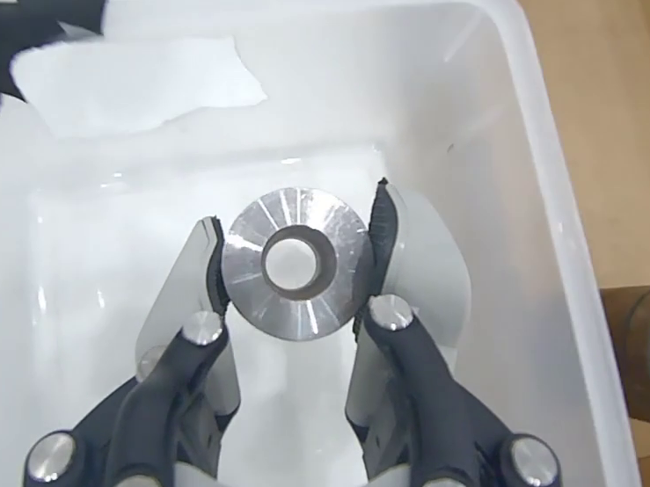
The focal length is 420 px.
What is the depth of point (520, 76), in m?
0.113
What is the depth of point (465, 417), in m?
0.070
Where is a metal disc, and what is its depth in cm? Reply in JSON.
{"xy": [339, 267], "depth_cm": 11.0}
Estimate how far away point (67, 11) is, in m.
0.099
